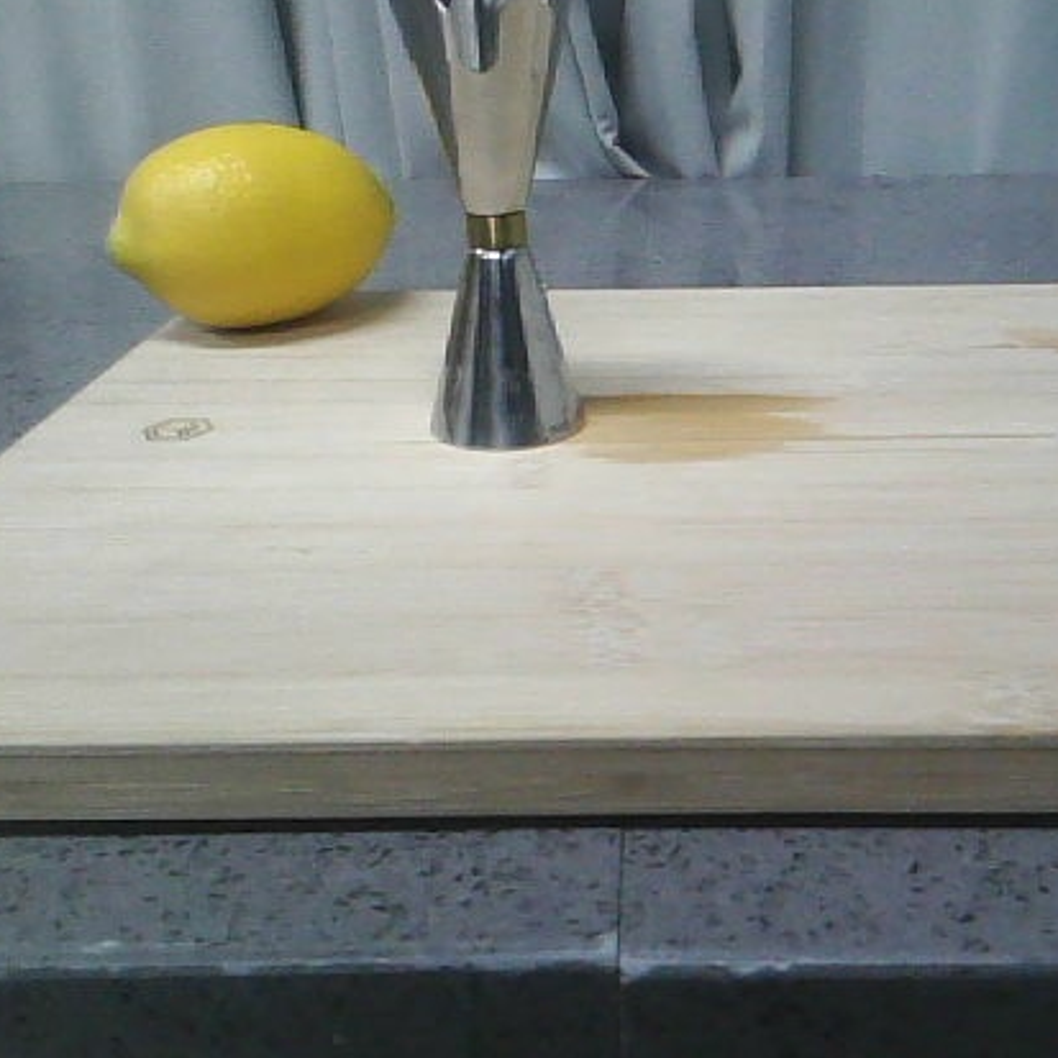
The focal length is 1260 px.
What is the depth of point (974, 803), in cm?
20.6
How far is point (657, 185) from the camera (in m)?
0.773
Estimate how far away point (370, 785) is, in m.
0.205
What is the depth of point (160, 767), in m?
0.205
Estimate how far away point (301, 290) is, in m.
0.391
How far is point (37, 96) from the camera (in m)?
0.754
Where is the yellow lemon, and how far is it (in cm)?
(234, 226), 37.7 cm
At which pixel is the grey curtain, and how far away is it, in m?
(692, 34), 0.739 m
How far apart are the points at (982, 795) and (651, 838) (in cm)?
5.5
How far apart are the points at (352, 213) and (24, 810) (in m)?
0.241
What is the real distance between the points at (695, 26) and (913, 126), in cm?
15.1
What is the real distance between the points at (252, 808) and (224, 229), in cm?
22.4
